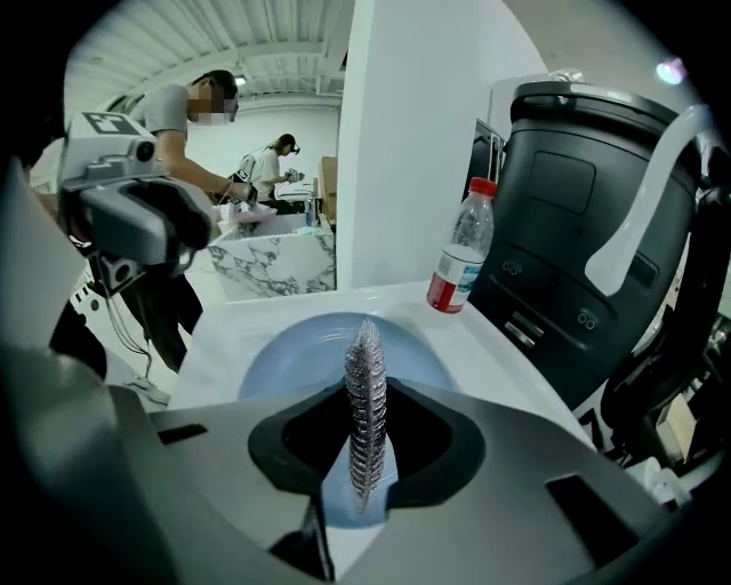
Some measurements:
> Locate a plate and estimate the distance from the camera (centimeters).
(292, 347), 21 centimeters
